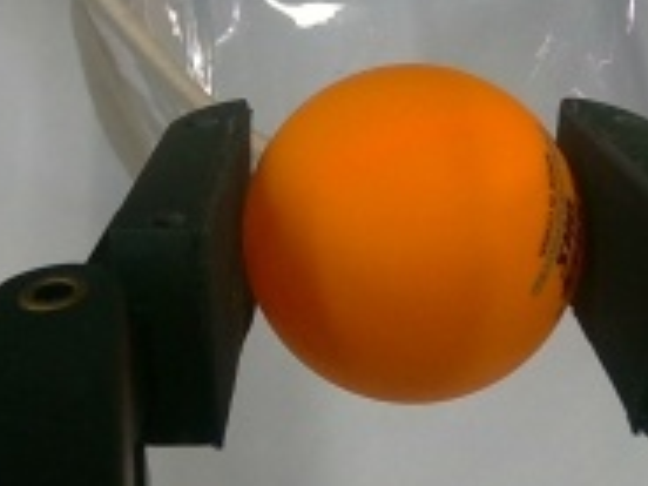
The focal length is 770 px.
The image puts pixel [452, 206] at a depth of 3.5 in.
A string stretched from pixel [417, 385] to pixel [364, 353] would measure 0.3 in.
Pixel [311, 399] is at a depth of 13.0 in.
Depth-wise, of pixel [276, 473] and pixel [255, 216], the nearer is pixel [255, 216].
Measured in 3D, the distance from pixel [276, 473] to pixel [452, 206] is 10.2 in.
In this image, the depth of pixel [424, 297] is roughly 3.5 in.
